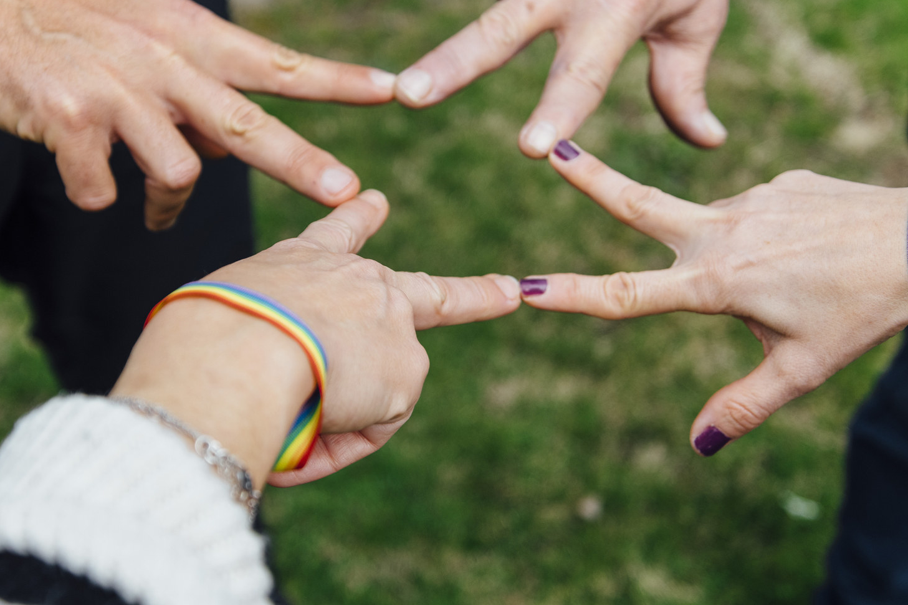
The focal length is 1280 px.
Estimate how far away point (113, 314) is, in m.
0.757
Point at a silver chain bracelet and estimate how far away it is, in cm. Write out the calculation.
Position in the image: (205, 453)
Endpoints: (114, 398), (258, 497)
Apparent size = sqrt((258 - 114)^2 + (497 - 398)^2) = 175 px
Actual size ≈ 6.1 cm
Depth = focal length * actual size / apparent size = 1280 * 6.1 / 175 = 44.6 cm
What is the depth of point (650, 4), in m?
0.676
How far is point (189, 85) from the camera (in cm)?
57.6
